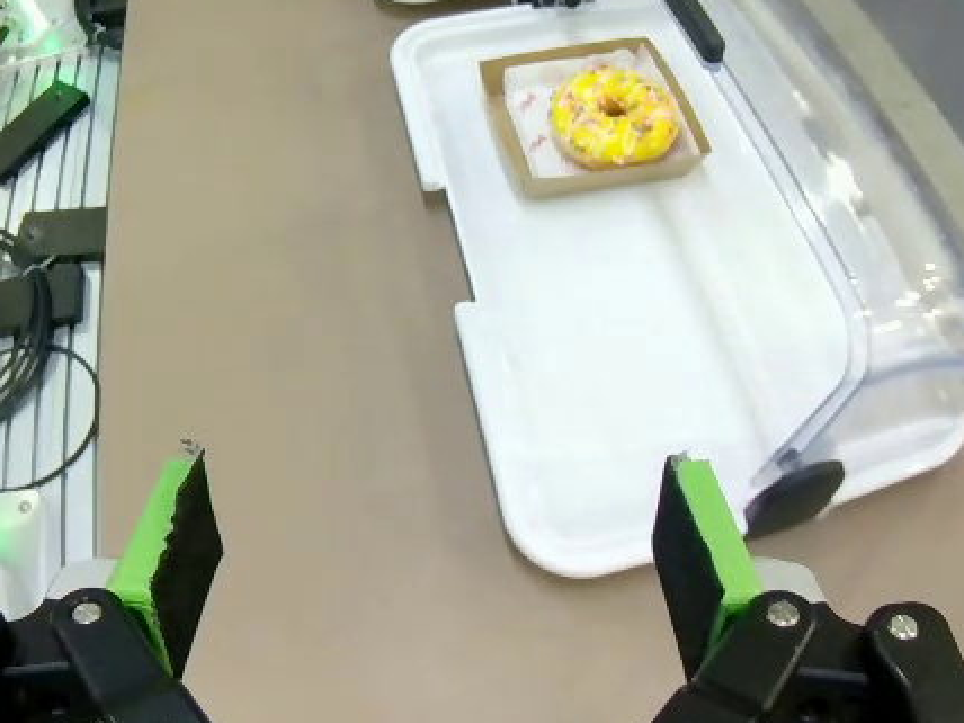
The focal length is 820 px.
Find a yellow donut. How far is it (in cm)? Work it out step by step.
Location: (611, 115)
Opposite edges: (552, 118), (679, 118)
Size in the image = 679 − 552 = 127 px
Real size ≈ 9.3 cm
Distance from the camera = focal length × real size / size in the image = 820 × 9.3 / 127 = 60.0 cm
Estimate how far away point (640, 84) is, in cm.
58.8
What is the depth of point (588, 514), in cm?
43.6
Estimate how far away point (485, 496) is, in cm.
45.8
